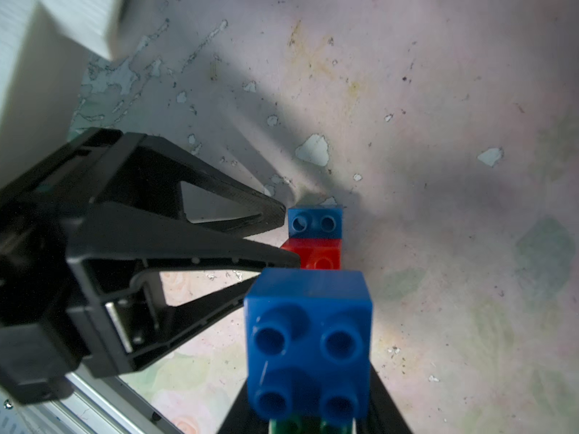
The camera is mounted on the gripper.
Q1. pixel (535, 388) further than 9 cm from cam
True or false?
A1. True.

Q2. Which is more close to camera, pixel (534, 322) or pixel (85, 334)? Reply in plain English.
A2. Pixel (85, 334) sits closer.

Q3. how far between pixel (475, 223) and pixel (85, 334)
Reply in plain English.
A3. That's roughly 19.1 cm.

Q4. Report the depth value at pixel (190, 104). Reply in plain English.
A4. 17.1 cm or so.

